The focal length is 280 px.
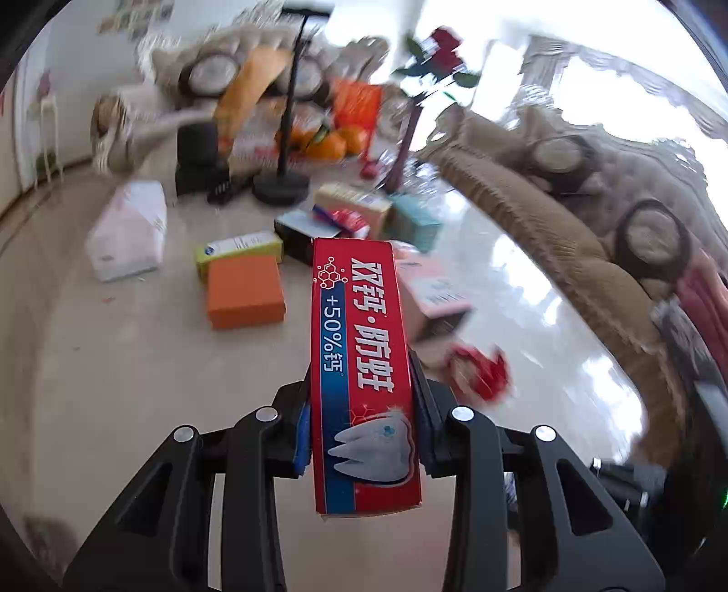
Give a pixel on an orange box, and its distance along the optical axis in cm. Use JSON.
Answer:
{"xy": [245, 292], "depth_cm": 22.5}

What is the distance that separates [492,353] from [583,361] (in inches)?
6.51

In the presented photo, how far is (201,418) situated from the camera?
163 millimetres

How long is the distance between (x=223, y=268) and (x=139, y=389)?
135mm

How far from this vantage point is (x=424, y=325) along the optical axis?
229 millimetres

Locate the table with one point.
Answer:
(113, 387)

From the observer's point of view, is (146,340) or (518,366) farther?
(518,366)

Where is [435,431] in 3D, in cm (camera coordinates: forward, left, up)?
(7.2, -2.1, -3.9)

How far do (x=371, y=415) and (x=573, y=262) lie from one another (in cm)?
91.8

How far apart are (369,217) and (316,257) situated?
25.0cm

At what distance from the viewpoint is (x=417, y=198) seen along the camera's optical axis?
0.529m

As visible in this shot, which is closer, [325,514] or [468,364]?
[325,514]

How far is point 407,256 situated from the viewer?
0.284 meters

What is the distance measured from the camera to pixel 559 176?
1044 mm

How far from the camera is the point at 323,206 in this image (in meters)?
0.361

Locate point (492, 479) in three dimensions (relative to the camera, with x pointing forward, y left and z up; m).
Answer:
(0.049, -0.030, -0.043)

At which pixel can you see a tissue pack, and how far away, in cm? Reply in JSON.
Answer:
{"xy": [129, 232], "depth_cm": 21.2}

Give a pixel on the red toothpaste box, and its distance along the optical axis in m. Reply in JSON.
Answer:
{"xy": [361, 364], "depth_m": 0.095}

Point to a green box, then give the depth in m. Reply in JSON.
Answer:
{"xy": [238, 248], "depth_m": 0.264}

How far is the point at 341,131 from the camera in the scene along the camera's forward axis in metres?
0.505

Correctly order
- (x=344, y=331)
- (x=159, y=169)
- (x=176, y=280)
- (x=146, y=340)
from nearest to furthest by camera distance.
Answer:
(x=344, y=331) → (x=146, y=340) → (x=176, y=280) → (x=159, y=169)

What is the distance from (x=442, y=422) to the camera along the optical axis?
7.6 cm
